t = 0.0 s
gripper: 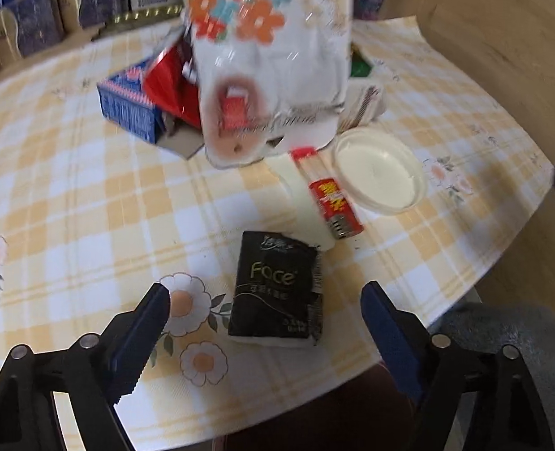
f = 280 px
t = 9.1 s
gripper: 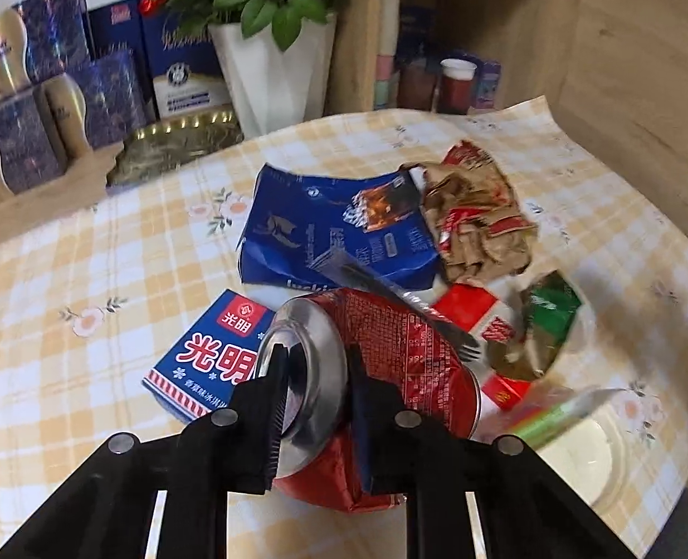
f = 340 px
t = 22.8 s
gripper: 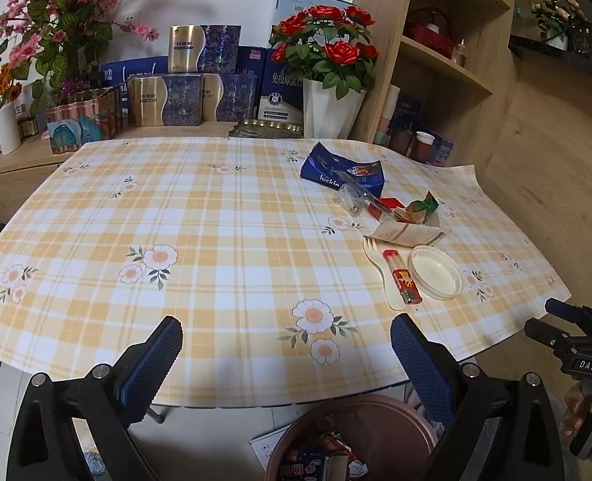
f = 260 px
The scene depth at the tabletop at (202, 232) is 29.7 centimeters.
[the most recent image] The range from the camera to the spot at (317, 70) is 51.0 centimeters.
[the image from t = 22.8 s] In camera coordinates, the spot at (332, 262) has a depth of 30.1 centimeters.
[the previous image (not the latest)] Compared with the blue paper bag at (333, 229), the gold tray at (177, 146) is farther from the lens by 17.9 centimeters.
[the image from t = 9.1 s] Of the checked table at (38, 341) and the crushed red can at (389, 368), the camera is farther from the checked table.
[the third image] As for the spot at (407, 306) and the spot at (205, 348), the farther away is the spot at (407, 306).
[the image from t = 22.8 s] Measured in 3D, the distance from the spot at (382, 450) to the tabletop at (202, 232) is 50.7 centimeters.
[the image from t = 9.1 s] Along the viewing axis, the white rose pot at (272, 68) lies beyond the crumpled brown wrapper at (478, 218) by 15.4 centimeters.
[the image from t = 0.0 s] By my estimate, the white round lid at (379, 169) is 23.6 centimeters from the camera.
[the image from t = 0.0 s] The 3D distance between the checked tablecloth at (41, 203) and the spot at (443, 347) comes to 26.7 centimeters.
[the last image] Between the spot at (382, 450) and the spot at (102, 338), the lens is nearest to the spot at (102, 338).
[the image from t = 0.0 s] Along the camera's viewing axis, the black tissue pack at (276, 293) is 14.4 centimeters out.
